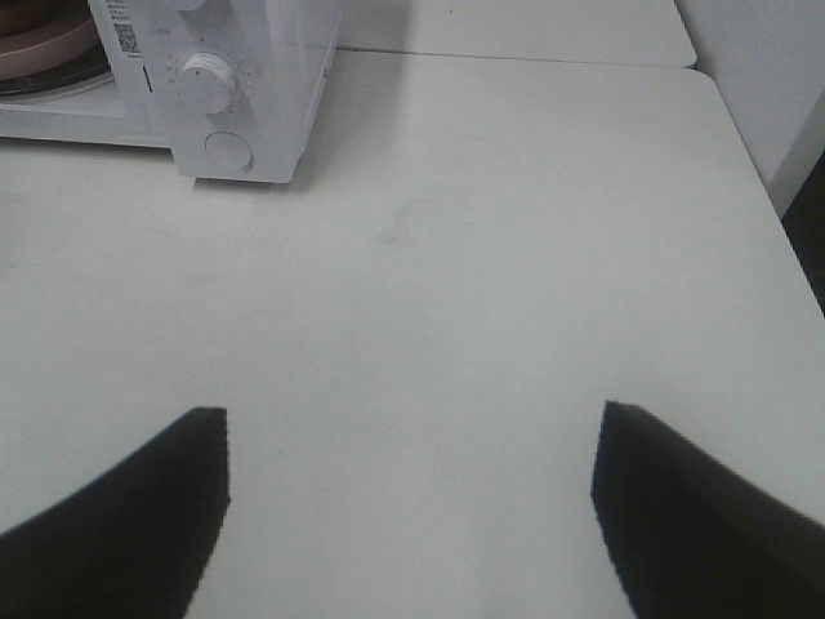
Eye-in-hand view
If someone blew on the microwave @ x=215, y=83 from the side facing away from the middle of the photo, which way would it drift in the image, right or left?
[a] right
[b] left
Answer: a
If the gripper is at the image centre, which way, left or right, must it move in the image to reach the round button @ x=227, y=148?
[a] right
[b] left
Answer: b
